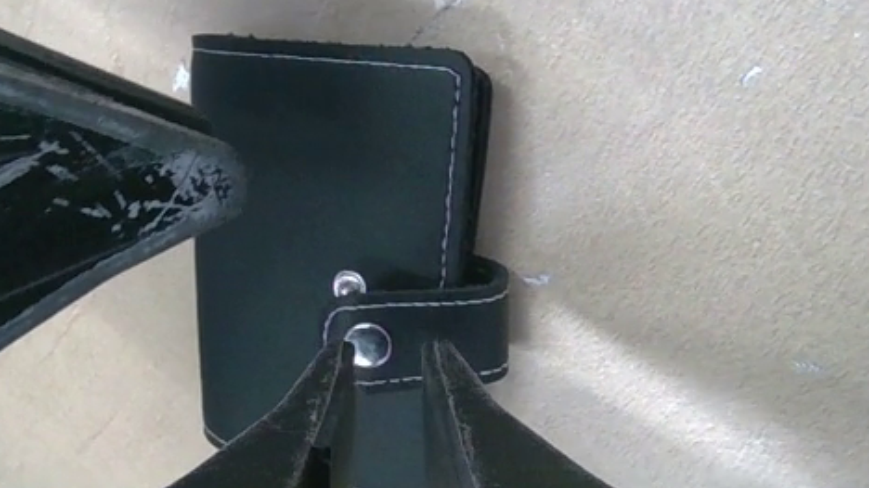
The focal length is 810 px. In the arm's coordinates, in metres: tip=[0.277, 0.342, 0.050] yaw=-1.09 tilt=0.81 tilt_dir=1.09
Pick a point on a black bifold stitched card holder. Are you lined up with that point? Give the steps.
Black bifold stitched card holder: at (350, 121)
Where the gripper would land, going straight down: (416, 338)
Gap right in the image ≈ -0.022 m
Gap up in the image ≈ 0.041 m
Image right, in the arm's axes = (cos(yaw), sin(yaw)) = (cos(-1.09), sin(-1.09)) = (0.462, -0.887)
Image up, in the arm's axes = (-sin(yaw), cos(yaw)) = (0.887, 0.462)
Move = gap right · image right + gap up · image up = -0.022 · (0.462, -0.887) + 0.041 · (0.887, 0.462) = (0.026, 0.038) m
Goal = tip + move = (0.277, 0.342) + (0.026, 0.038) = (0.303, 0.380) m
Distance to move = √(0.026² + 0.038²) = 0.046 m
Lined up (within 0.02 m)? 0.046 ≥ 0.02, so no
